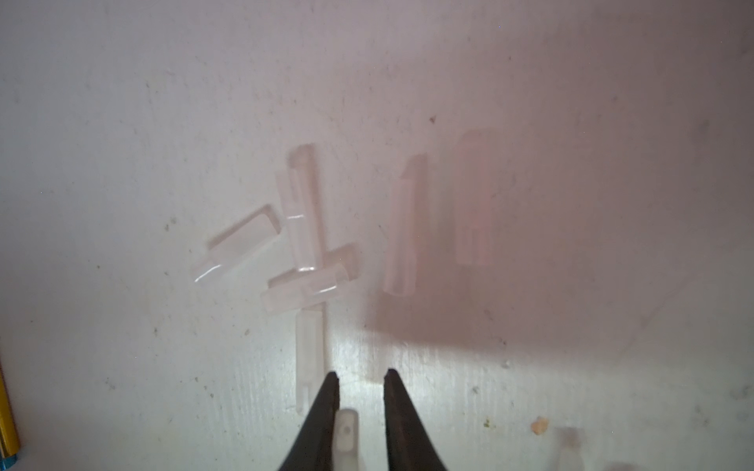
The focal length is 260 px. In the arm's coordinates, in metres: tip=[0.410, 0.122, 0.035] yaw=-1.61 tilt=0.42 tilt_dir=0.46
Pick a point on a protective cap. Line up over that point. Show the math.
Protective cap: pixel (346, 432)
Spot straight below the gripper: (377, 350)
Offset right in the image ≈ 0.001 m
Offset up in the image ≈ 0.005 m, ignoring height (the point only appears below the landing spot because of the viewpoint)
Image right, in the arm's axes = (cos(yaw), sin(yaw)) = (cos(-1.61), sin(-1.61)) = (-0.039, -0.999)
Image up, in the arm's axes = (-sin(yaw), cos(yaw)) = (0.999, -0.039)
Move = offset right * image right + offset up * image up = 0.001 * (-0.039, -0.999) + 0.005 * (0.999, -0.039) = (0.005, -0.001) m
Goal = tip + move = (0.410, 0.122) + (0.005, -0.001) = (0.415, 0.121) m
Length of the move = sqrt(0.005^2 + (-0.001)^2) = 0.005 m
Lined up to begin with (within 0.02 m)? 0.005 < 0.02, so yes
